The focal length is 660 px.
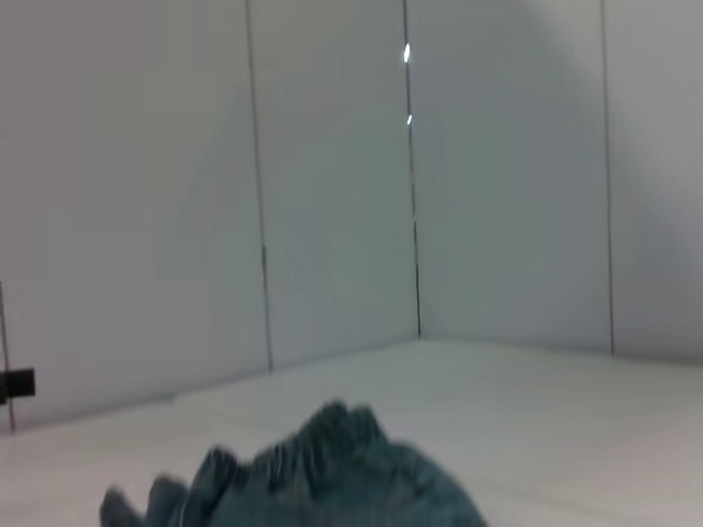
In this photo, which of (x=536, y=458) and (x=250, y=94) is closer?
(x=536, y=458)

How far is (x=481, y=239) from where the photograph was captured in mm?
1238

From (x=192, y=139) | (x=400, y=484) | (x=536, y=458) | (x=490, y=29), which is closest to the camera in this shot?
(x=400, y=484)

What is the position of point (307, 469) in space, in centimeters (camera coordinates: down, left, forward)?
(15.2, 3.8, 49.7)

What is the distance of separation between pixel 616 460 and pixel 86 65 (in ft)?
2.539

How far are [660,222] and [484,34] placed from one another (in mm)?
447

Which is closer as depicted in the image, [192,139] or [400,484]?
[400,484]

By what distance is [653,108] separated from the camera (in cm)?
102.1

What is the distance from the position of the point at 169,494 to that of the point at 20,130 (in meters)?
0.535

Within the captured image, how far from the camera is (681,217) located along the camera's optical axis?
1010 millimetres

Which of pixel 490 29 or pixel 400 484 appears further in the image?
pixel 490 29

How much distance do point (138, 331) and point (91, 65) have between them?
357 mm

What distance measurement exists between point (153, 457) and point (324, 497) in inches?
11.69

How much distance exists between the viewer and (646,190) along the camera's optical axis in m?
1.039

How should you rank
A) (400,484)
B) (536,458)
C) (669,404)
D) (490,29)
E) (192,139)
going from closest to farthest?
(400,484) → (536,458) → (669,404) → (192,139) → (490,29)

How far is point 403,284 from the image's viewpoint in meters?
1.305

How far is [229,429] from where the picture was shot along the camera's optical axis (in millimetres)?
784

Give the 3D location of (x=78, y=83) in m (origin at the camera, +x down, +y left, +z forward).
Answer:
(-0.231, 0.357, 0.858)

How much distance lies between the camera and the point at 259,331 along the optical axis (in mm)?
1067

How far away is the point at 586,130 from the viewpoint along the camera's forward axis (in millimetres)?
1093

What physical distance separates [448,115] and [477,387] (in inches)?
21.65

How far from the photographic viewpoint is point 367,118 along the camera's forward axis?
1219 millimetres

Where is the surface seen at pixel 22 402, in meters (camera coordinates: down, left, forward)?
(0.169, 0.412, 0.825)
